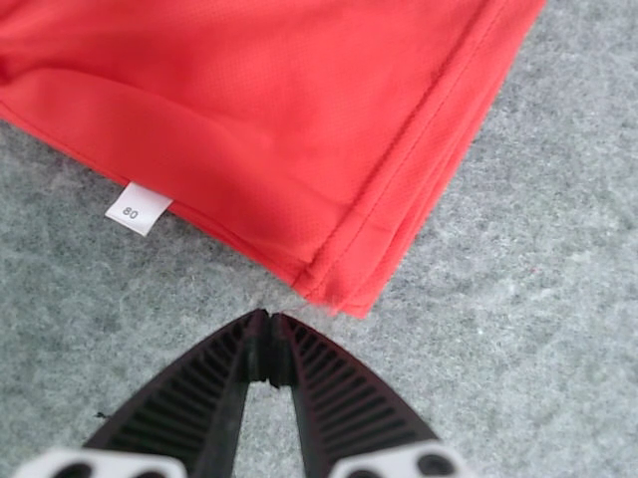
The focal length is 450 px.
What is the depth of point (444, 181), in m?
0.171
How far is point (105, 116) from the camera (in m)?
0.165
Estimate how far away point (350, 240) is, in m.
0.162
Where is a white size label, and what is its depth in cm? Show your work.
Position in the image: (138, 206)
Edge pixels: (118, 197), (157, 218)
Span in pixels = sqrt((157 - 118)^2 + (218 - 197)^2) = 44 px
Real span ≈ 1.6 cm
Distance from the camera = focal length * real span / span in pixels = 450 * 1.6 / 44 = 16.4 cm
